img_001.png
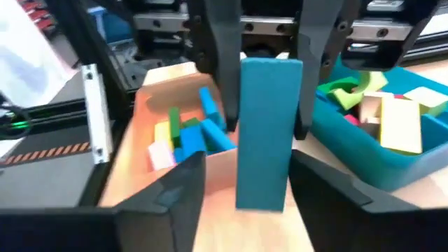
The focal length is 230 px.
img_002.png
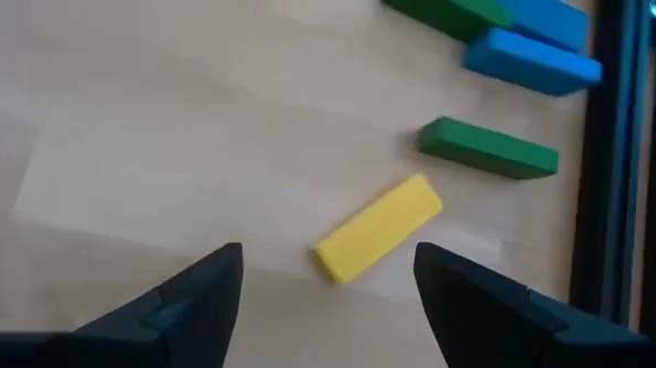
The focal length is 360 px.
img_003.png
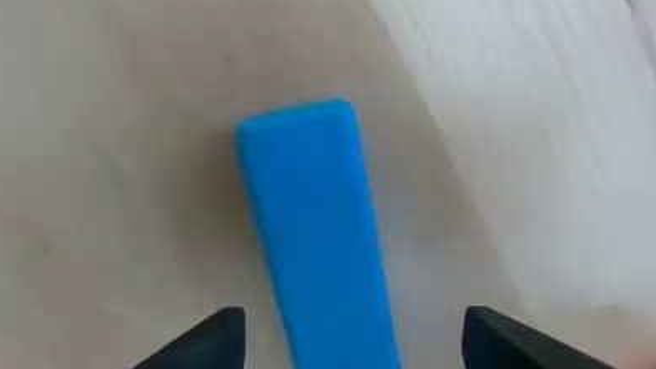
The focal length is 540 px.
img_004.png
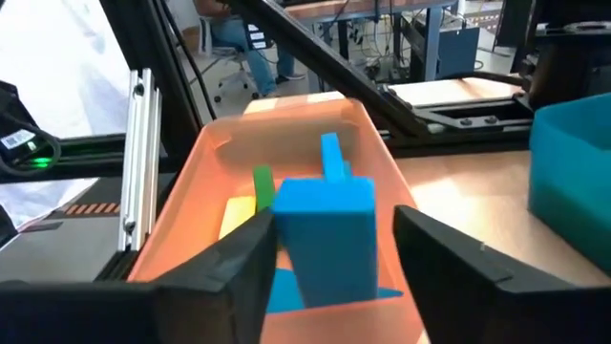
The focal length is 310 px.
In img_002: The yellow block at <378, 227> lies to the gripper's right.
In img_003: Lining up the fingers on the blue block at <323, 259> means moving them 0.7 cm left and 1.1 cm up.
